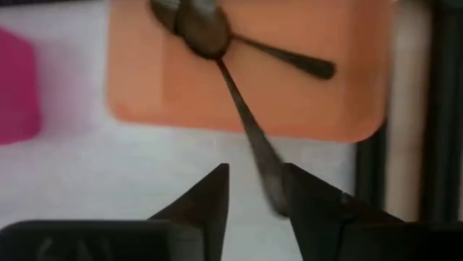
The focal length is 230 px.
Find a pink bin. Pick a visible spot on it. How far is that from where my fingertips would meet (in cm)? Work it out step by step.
Where the fingertips would meet: at (255, 172), depth ≈ 10.9 cm
Pink bin: at (19, 108), depth ≈ 23.0 cm
Forward = object depth - fingertip depth = 23.0 - 10.9 = 12.1 cm
Right of the fingertips ≈ -22.2 cm
Down from the fingertips ≈ -4.2 cm
Distance = √(forward² + right² + down²) = √(12.1² + (-22.2)² + (-4.2)²) = 25.6 cm
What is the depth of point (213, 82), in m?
0.221
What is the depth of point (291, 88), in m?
0.211
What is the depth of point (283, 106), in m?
0.213
